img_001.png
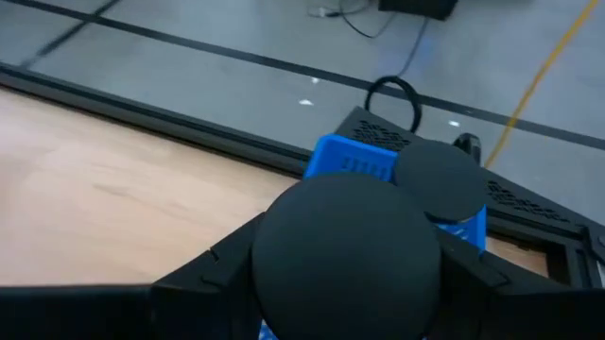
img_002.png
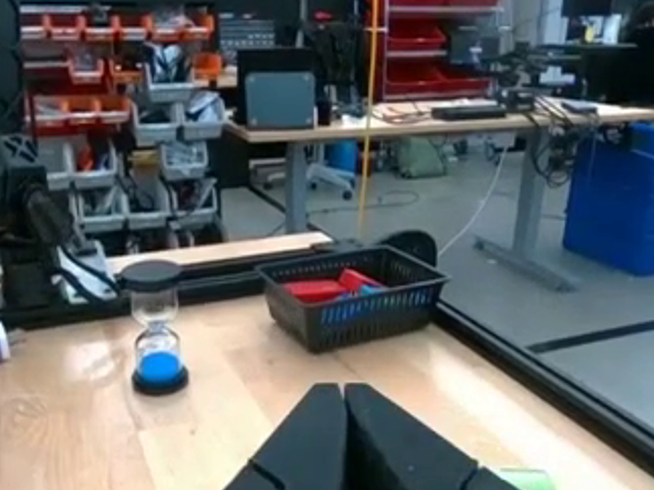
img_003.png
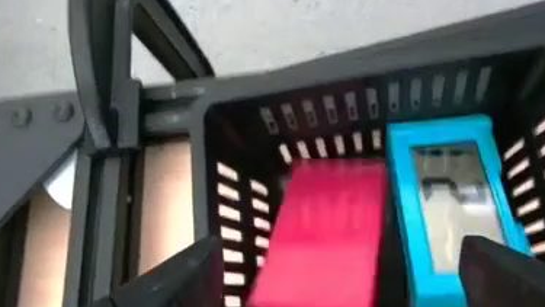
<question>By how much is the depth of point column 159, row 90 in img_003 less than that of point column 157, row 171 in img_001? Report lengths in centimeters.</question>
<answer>8.1 cm</answer>
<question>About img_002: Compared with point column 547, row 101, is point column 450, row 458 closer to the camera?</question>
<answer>yes</answer>
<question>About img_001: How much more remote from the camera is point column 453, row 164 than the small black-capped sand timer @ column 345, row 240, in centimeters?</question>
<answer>~8.4 cm</answer>
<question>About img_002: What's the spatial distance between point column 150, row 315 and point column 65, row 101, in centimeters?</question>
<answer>~178.7 cm</answer>
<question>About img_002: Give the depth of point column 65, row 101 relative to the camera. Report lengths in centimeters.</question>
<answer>~206.4 cm</answer>
